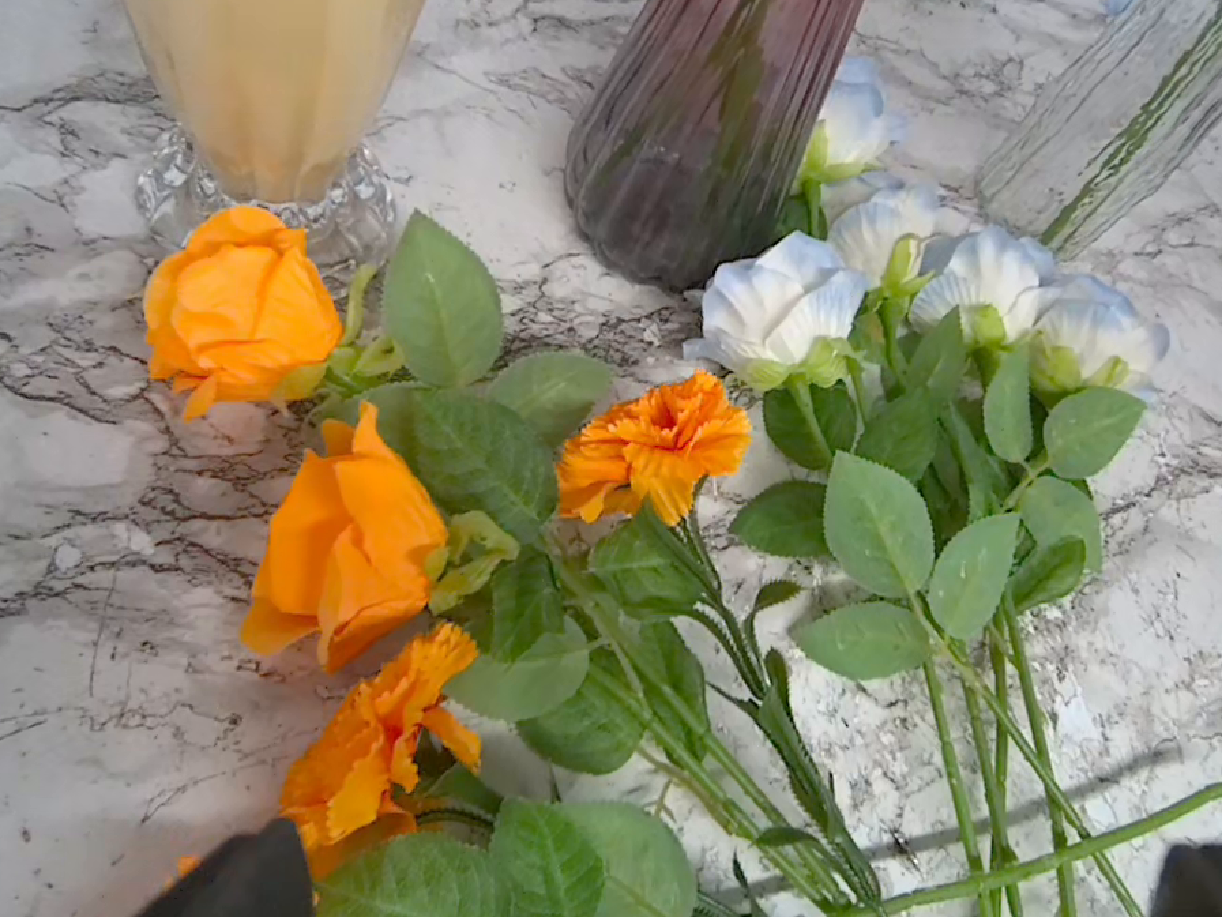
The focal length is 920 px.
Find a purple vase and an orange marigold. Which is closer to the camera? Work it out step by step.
Purple vase: at (692, 128), depth ~ 36.6 cm
Orange marigold: at (665, 440), depth ~ 30.5 cm
Comparison: 30.5 < 36.6
Closer to the camera: orange marigold
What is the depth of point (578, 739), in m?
0.31
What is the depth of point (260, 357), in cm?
30.6
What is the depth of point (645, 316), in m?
0.42
